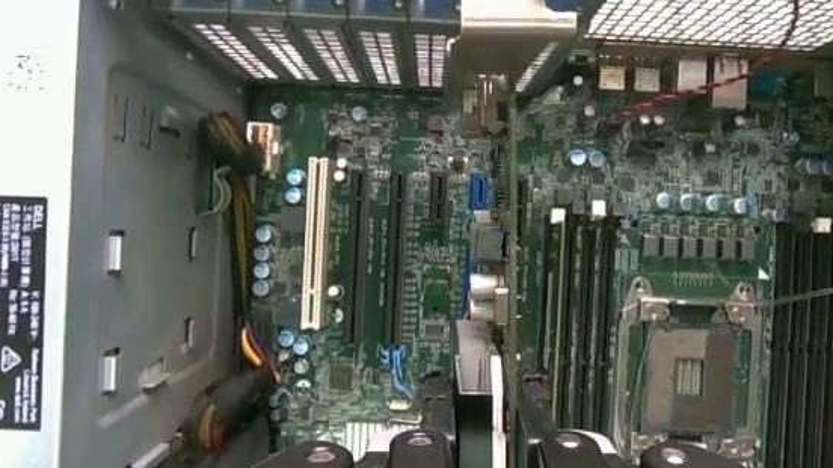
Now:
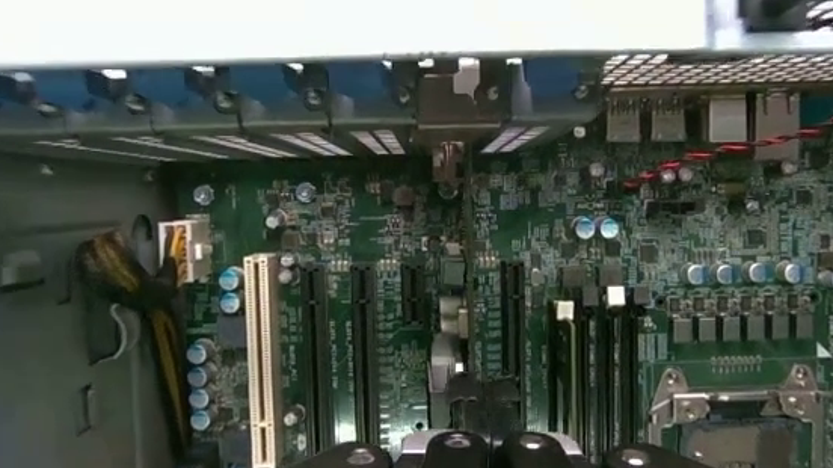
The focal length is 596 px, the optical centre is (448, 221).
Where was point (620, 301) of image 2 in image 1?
[602, 212]
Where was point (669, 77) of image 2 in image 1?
[647, 32]
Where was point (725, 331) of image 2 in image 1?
[684, 249]
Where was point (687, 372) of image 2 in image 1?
[653, 282]
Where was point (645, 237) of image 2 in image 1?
[625, 171]
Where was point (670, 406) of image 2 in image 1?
[638, 308]
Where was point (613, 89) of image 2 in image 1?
[605, 43]
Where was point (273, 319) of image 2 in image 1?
[327, 211]
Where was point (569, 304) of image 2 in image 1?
[561, 211]
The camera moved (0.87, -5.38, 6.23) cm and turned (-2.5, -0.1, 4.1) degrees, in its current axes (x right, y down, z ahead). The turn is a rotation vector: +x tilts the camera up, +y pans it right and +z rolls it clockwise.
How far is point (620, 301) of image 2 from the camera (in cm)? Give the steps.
Match in image 1: (602, 212)
Lens distortion: small
Without the rotation = (602, 212) rotated by (2.5, 0.1, -4.1) degrees = (601, 175)
Disparity in y = 175 − 301 = -126 px
Pixels from centre = 175 − 221 = -46 px
Depth = (focal length × move down − pixels from centre × move ahead) ÷ disparity = (596 × (-5.38) − (-46) × 6.23) ÷ (-126) = (-3206.48 − (-286.58)) ÷ (-126) = -2919.9 ÷ (-126) = 23.2 cm
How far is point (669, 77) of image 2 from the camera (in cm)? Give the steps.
Match in image 1: (647, 32)
Lens distortion: small
Without the rotation = (647, 32) rotated by (2.5, 0.1, -4.1) degrees = (636, -11)
Disparity in y = -11 − 77 = -88 px
Pixels from centre = -11 − 221 = -232 px
Depth = (focal length × move down − pixels from centre × move ahead) ÷ disparity = (596 × (-5.38) − (-232) × 6.23) ÷ (-88) = (-3206.48 − (-1445.36)) ÷ (-88) = -1761.12 ÷ (-88) = 20.0 cm
